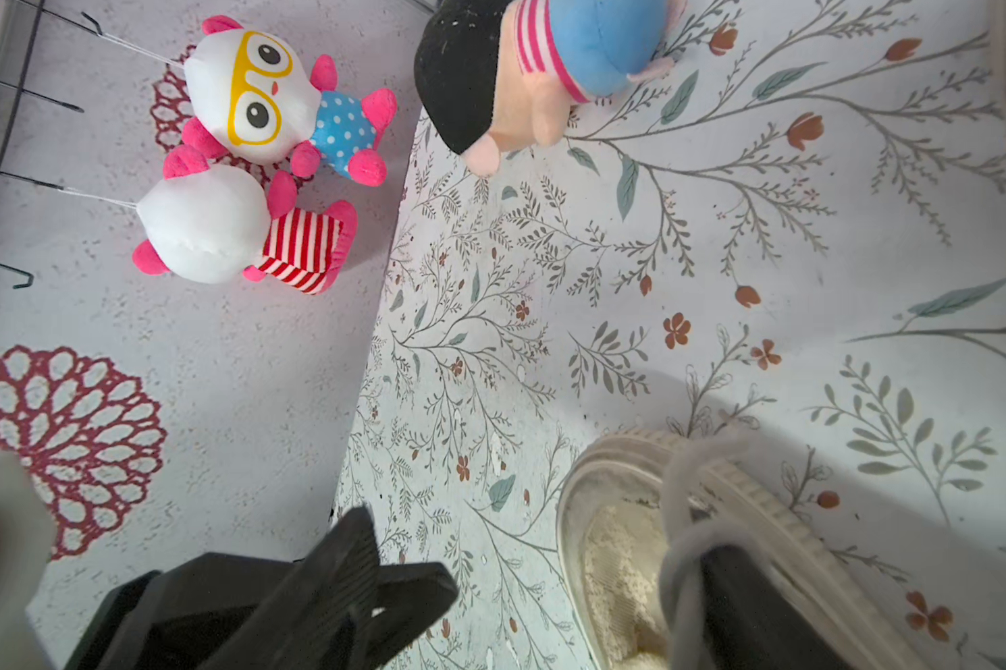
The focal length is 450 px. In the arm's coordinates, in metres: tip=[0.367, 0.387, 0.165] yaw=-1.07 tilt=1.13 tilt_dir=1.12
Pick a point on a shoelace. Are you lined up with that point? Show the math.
Shoelace: at (682, 557)
Spot straight below the gripper: (807, 506)
Offset right in the picture ~ 0.021 m (as if seen from straight overhead; perspective puts the point's pixel left of the landing spot)
Offset up in the picture ~ -0.003 m
Picture right, in the arm's axes = (cos(yaw), sin(yaw)) = (cos(-1.07), sin(-1.07)) = (0.480, -0.877)
Picture up, in the arm's axes = (-sin(yaw), cos(yaw)) = (0.877, 0.480)
Move = offset right * picture right + offset up * picture up = 0.021 * (0.480, -0.877) + (-0.003) * (0.877, 0.480) = (0.007, -0.020) m
New position = tip + move = (0.367, 0.387) + (0.007, -0.020) = (0.374, 0.367) m
Distance to move = sqrt(0.007**2 + (-0.020)**2) = 0.021 m
Lined up (within 0.02 m)? 0.021 >= 0.02, so no
